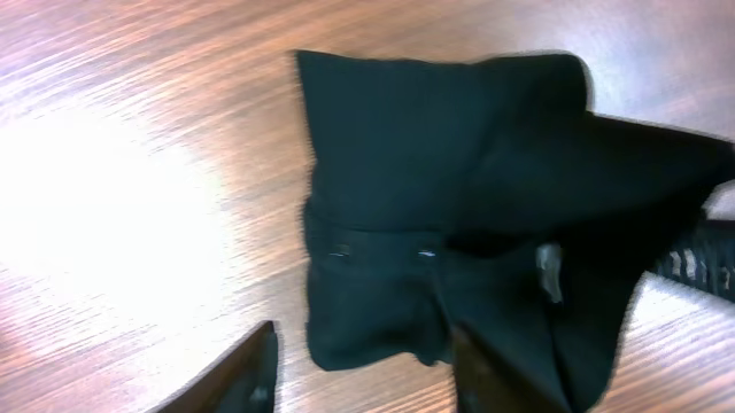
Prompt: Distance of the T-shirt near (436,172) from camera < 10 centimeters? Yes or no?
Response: No

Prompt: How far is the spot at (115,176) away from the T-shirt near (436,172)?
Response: 0.203 meters

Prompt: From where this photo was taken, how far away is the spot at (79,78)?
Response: 0.221 meters

